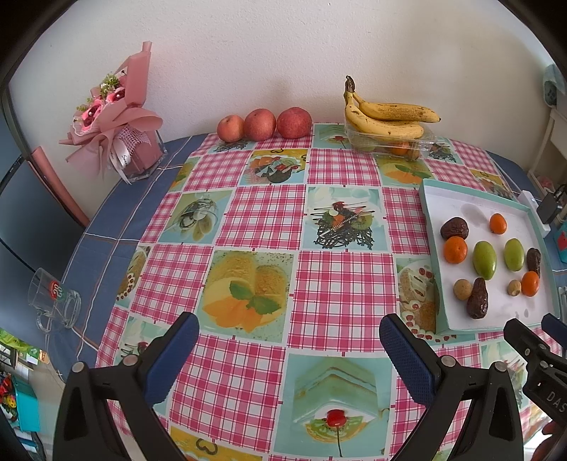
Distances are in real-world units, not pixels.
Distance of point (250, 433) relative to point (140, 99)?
62.8 cm.
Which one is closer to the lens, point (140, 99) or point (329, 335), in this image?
Point (329, 335).
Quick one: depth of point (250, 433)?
16.1 cm.
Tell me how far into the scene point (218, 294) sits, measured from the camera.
26.0 cm.
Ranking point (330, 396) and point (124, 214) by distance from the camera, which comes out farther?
Point (124, 214).
